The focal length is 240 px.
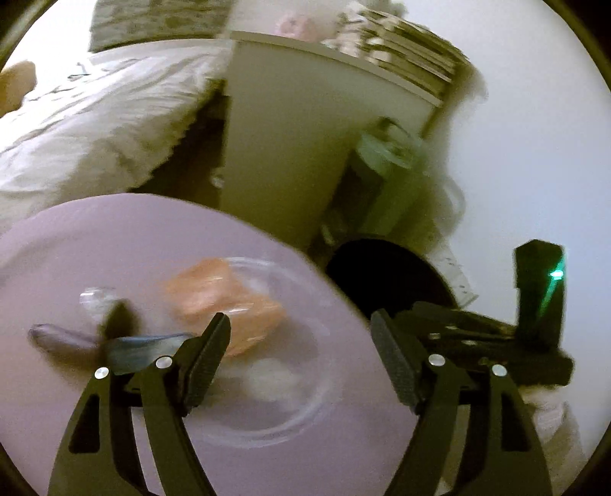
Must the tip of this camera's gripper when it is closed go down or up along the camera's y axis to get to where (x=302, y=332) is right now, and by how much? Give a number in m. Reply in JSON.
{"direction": "down", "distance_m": 0.027}

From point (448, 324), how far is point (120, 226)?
307 mm

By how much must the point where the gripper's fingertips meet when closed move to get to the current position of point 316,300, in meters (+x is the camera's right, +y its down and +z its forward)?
(0.014, 0.006, 0.072)

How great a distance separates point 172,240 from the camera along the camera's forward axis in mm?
197

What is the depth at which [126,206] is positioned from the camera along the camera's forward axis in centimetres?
20.3

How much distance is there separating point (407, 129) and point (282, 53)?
1.130 ft

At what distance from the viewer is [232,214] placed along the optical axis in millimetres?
787

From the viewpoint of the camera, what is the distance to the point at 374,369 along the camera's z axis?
17.2 centimetres

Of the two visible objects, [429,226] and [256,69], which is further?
[429,226]

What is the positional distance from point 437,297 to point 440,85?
597 mm

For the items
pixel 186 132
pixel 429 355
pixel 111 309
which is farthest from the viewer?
pixel 186 132

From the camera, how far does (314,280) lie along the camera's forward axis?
216 millimetres

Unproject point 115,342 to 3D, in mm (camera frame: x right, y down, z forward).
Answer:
(-134, 63, 121)

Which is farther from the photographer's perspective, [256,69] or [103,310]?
[256,69]

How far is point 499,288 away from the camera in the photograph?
1.246ft

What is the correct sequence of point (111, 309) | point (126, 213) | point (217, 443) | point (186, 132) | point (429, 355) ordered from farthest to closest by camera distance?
point (186, 132) → point (126, 213) → point (111, 309) → point (217, 443) → point (429, 355)

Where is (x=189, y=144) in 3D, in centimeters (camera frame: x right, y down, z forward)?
(-56.5, -56.1, 101.1)

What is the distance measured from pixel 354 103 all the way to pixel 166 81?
3.151 ft

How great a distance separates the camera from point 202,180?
109.4 cm

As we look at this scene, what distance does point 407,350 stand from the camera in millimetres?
78

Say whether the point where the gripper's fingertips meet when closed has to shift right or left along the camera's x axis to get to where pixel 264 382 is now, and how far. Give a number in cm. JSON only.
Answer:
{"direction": "left", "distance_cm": 2.5}

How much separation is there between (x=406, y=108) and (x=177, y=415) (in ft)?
2.44

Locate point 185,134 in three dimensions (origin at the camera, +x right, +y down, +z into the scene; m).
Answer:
(-0.496, -0.516, 0.825)

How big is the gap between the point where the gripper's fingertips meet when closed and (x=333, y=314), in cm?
7.5

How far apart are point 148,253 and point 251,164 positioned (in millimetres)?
529

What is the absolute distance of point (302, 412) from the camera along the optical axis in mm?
141

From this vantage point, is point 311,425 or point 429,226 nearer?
point 311,425
